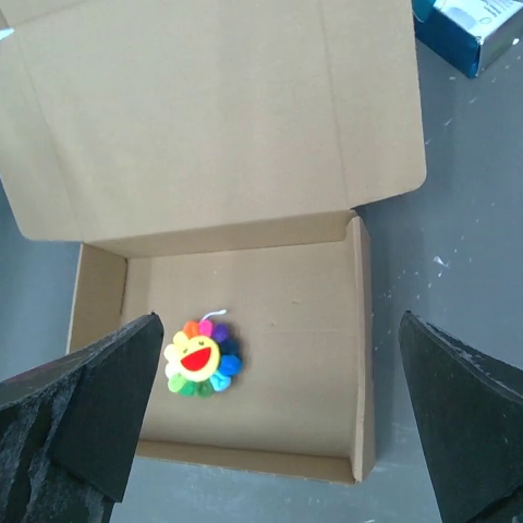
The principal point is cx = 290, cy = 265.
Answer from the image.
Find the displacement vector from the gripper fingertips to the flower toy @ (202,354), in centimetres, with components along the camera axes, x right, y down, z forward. [-7.4, 5.8, 22.4]
